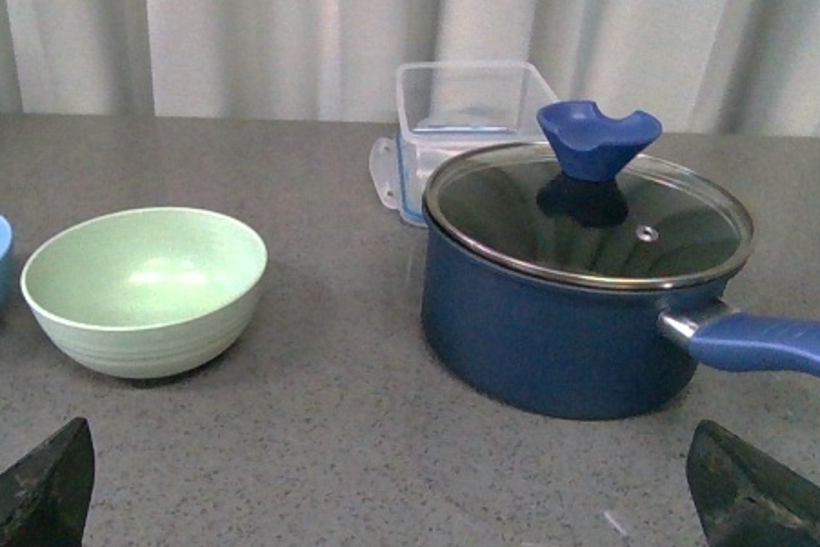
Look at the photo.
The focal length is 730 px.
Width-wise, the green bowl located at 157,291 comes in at 4.9 in.
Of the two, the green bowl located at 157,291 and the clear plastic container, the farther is the clear plastic container.
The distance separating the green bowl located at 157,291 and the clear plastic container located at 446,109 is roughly 16.3 in.
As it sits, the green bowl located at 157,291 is 2.2 in tall.
